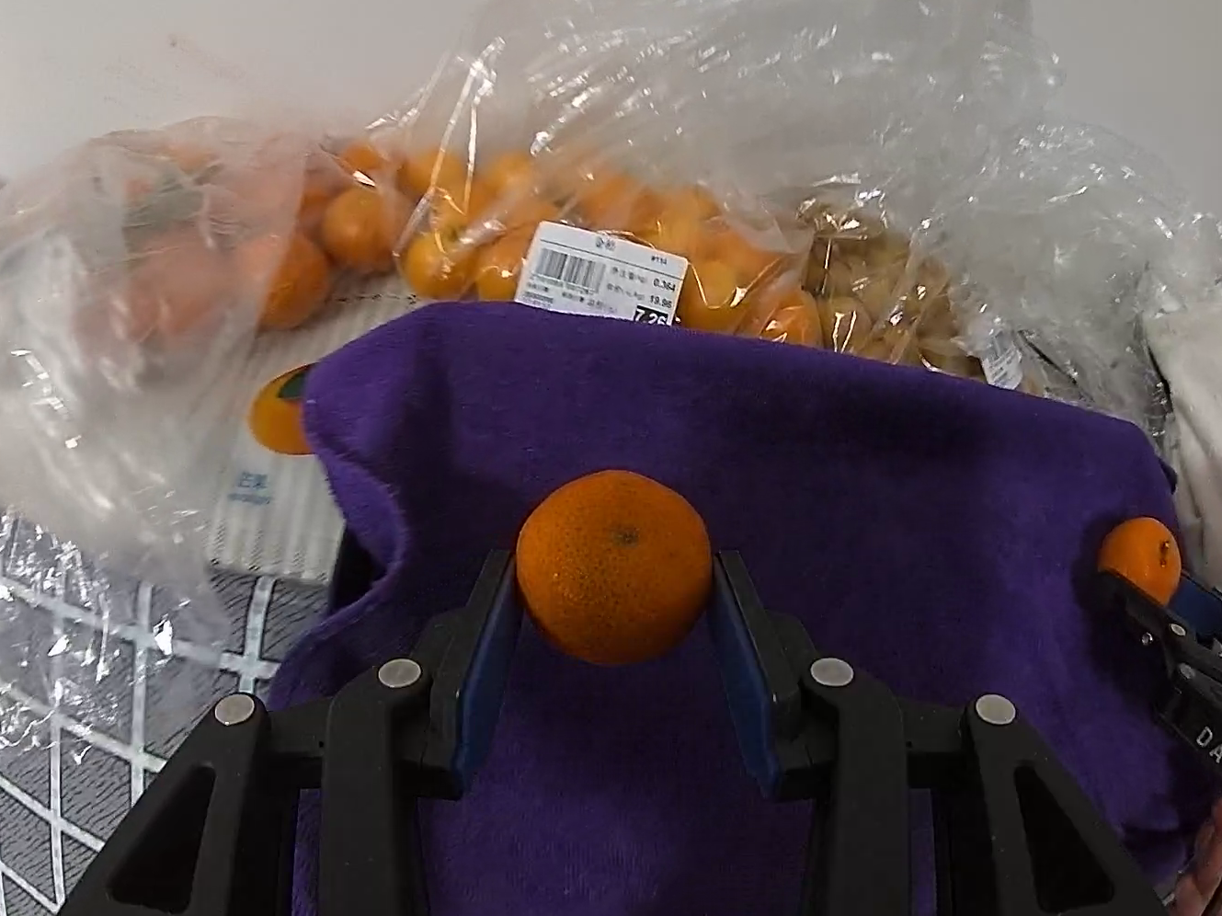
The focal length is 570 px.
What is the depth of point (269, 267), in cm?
15.1
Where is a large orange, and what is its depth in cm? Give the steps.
Position in the image: (614, 553)
Edges: (517, 567), (711, 567)
Size in the image = 711 − 517 = 194 px
True size ≈ 3.8 cm
Depth = focal length × true size / size in the image = 570 × 3.8 / 194 = 11.2 cm
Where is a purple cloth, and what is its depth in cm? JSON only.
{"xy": [926, 520], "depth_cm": 18.3}
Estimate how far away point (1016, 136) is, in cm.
19.7
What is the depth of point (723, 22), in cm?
17.6
